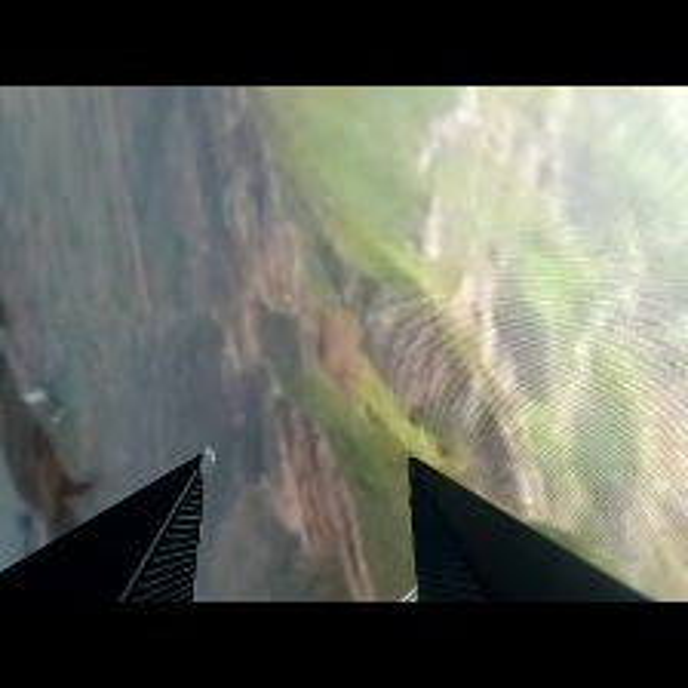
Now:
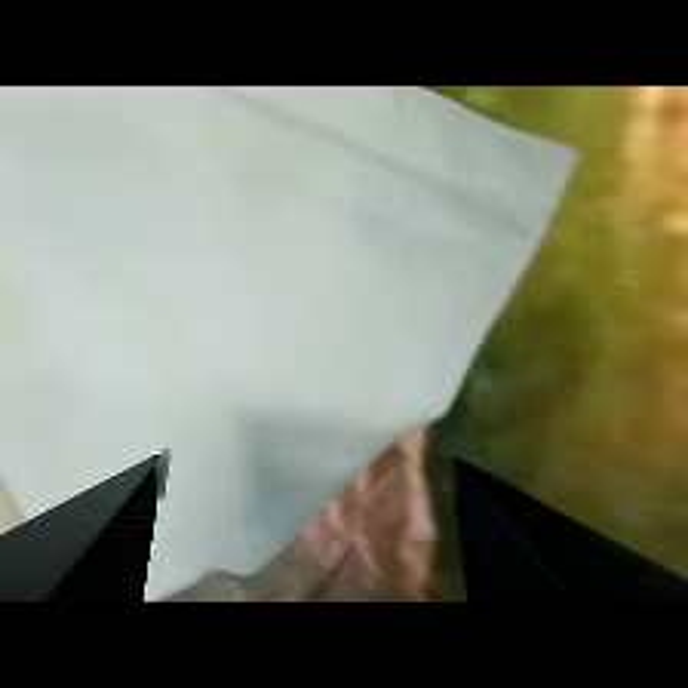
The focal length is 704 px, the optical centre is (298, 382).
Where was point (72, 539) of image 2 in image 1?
on the gripper
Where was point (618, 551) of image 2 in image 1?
on the gripper
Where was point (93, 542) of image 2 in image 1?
on the gripper
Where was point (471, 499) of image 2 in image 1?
on the gripper
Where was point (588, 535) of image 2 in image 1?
on the gripper
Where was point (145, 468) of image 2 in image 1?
on the gripper
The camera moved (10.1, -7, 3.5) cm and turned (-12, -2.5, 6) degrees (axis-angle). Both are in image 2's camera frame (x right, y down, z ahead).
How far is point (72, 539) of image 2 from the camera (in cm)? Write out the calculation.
Same point in image 1: it moves with the camera, so can't triangulate
Depth ≈ 11.3 cm
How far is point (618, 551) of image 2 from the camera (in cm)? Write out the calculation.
Same point in image 1: it moves with the camera, so can't triangulate
Depth ≈ 12.4 cm
